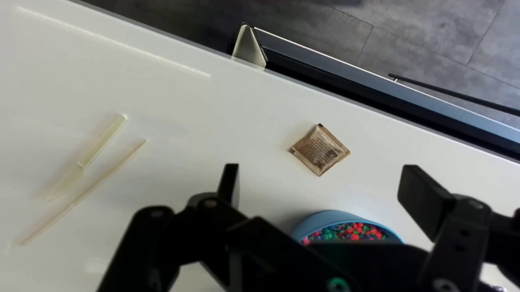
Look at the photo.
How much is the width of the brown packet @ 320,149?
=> 51 millimetres
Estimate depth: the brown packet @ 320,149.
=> 370 millimetres
